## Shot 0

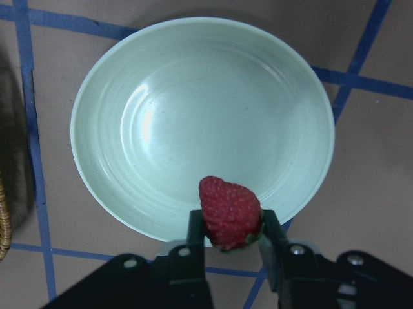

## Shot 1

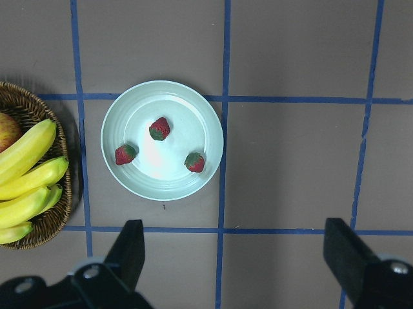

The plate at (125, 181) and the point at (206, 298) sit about 27.3 cm from each other.
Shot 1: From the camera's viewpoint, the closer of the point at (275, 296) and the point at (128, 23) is the point at (128, 23).
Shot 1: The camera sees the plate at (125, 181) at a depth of 50.0 cm.
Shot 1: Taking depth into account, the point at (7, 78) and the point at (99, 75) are 14.8 cm apart.
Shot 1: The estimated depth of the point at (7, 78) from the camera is 48.4 cm.
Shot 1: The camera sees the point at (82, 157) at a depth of 51.3 cm.
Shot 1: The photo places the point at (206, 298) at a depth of 57.0 cm.
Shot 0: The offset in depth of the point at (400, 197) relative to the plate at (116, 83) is 7.6 cm.
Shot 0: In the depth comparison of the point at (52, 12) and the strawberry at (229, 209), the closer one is the strawberry at (229, 209).
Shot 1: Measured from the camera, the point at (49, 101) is 49.3 cm away.
